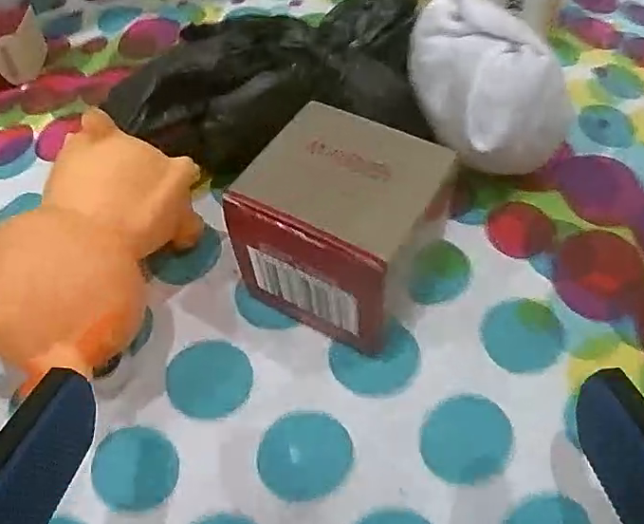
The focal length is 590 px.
| more distant: the point at column 473, row 180 or the point at column 87, row 503 | The point at column 473, row 180 |
| camera-to-point at column 350, row 425 distance | 148 millimetres |
| Distance (the point at column 410, row 419, the point at column 350, row 425) | 16 millimetres |
| depth of the point at column 410, row 419 | 148 millimetres |
